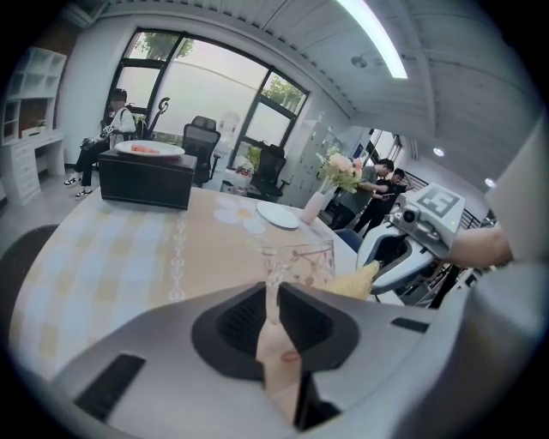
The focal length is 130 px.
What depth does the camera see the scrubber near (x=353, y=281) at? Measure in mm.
109 millimeters
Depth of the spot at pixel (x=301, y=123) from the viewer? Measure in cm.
208.3 centimeters
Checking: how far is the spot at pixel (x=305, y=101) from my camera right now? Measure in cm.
202.2 centimeters
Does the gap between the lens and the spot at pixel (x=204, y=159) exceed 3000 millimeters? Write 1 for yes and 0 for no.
0
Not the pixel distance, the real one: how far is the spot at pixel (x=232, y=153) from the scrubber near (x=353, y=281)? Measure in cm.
255.2 centimeters
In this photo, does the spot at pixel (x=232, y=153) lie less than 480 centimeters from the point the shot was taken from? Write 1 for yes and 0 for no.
1
